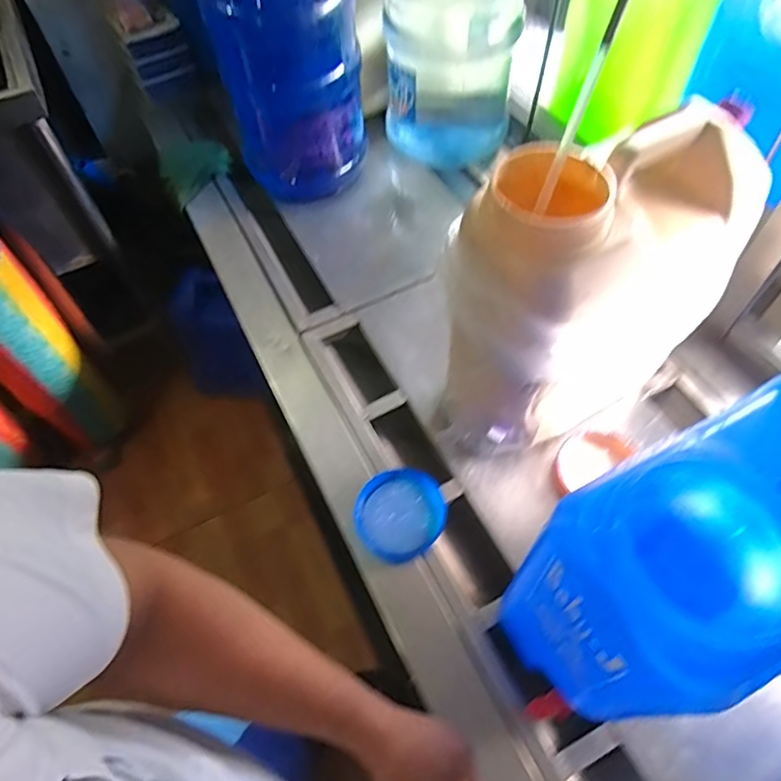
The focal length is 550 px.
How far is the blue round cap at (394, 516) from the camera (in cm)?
79.5
